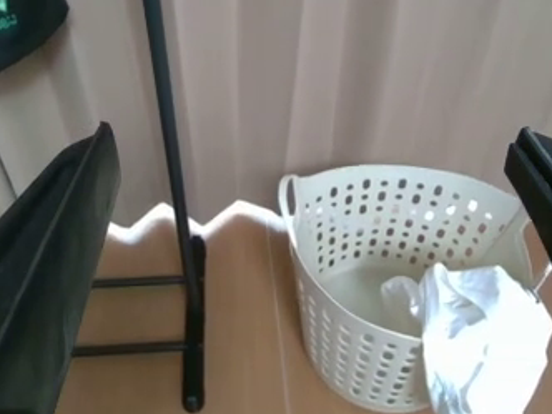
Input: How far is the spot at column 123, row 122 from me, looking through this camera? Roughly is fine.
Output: 1124 mm
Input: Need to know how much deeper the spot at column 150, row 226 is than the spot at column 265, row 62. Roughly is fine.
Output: 280 mm
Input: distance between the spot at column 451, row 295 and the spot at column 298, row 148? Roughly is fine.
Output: 503 mm
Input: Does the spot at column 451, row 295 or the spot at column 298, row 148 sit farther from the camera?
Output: The spot at column 298, row 148
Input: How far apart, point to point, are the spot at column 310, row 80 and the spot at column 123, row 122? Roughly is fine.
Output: 395 mm
